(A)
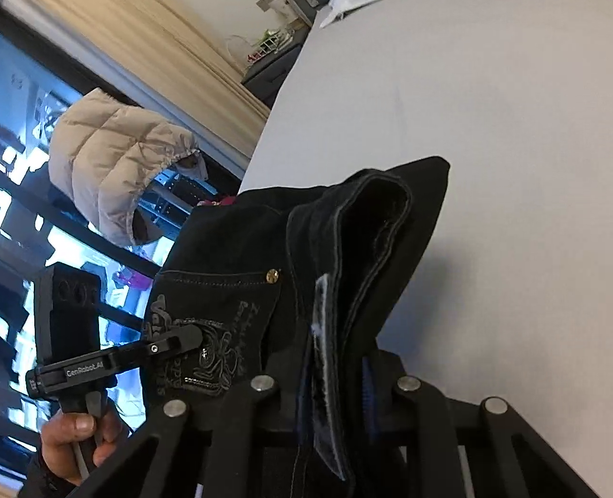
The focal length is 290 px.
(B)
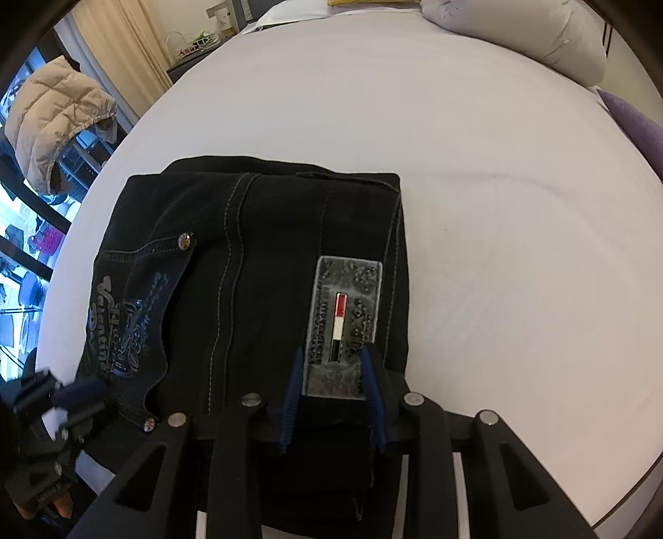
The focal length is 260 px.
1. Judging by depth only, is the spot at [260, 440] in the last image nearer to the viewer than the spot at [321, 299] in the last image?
Yes
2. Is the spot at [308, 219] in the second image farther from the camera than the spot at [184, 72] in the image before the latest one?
No
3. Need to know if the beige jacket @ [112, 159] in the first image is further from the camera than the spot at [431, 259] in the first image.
Yes
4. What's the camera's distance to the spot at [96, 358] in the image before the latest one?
0.223 metres
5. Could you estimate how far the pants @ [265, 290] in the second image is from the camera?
0.122 metres
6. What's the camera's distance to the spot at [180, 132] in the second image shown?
0.281 metres
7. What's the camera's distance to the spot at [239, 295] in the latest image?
0.124 metres
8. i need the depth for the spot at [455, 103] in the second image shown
0.224 metres
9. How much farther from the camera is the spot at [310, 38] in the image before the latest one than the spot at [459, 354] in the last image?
0.761 metres
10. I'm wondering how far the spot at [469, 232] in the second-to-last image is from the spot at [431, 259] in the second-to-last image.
0.041 metres
